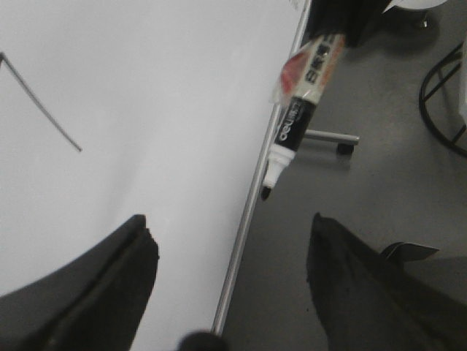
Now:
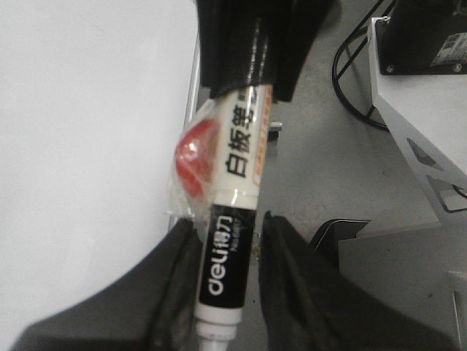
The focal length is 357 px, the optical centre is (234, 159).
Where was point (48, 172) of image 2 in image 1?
[164, 136]
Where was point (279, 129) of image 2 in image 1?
[355, 143]
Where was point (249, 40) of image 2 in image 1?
moved
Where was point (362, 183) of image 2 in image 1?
[438, 210]
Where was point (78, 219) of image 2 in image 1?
[179, 178]
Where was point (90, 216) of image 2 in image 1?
[188, 178]
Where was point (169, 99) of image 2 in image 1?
[261, 93]
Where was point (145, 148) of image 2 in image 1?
[236, 132]
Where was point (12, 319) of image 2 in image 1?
hidden
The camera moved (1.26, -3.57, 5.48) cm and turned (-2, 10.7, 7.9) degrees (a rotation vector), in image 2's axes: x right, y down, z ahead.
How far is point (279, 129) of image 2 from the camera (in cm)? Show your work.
Same point in image 1: (355, 143)
Lens distortion: small
Without the rotation = (355, 143) rotated by (2, -10.7, -7.9) degrees = (281, 120)
Shift in y = 120 - 129 = -9 px, too small to triangulate
Depth ≈ 129.1 cm
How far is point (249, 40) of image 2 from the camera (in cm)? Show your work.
Same point in image 1: it moved, so can't triangulate
Depth ≈ 10.4 cm
